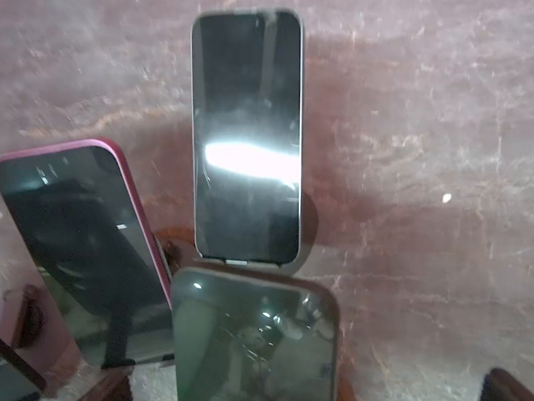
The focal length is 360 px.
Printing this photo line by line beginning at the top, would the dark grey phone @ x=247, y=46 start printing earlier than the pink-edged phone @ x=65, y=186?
yes
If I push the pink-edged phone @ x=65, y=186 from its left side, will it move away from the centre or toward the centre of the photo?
toward the centre
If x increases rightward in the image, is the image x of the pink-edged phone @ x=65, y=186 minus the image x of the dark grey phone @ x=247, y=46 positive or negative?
negative
